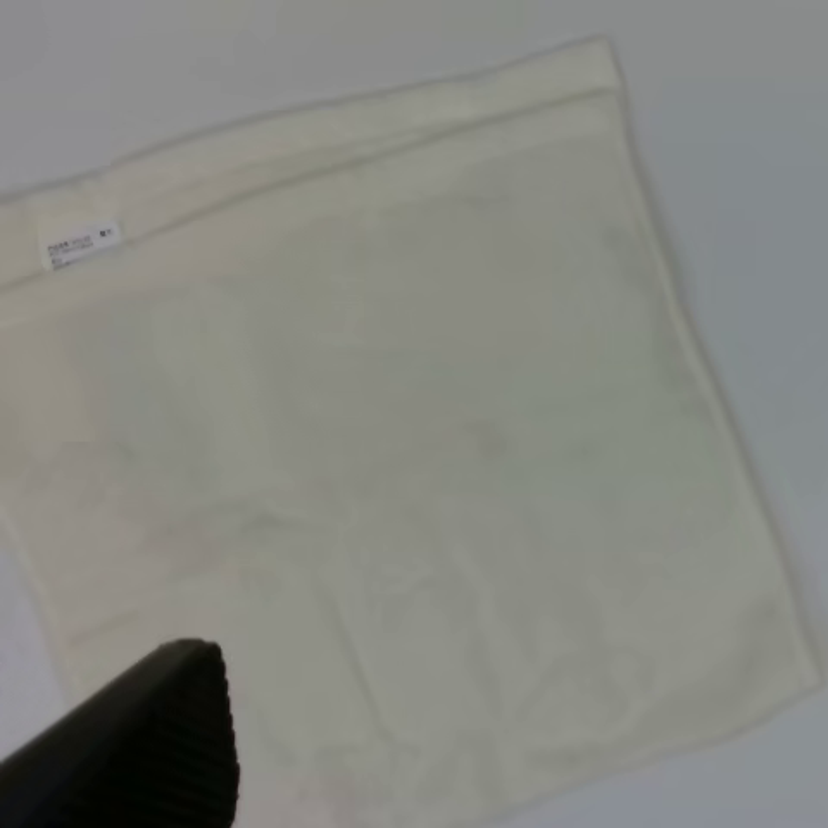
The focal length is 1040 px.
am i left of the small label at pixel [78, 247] No
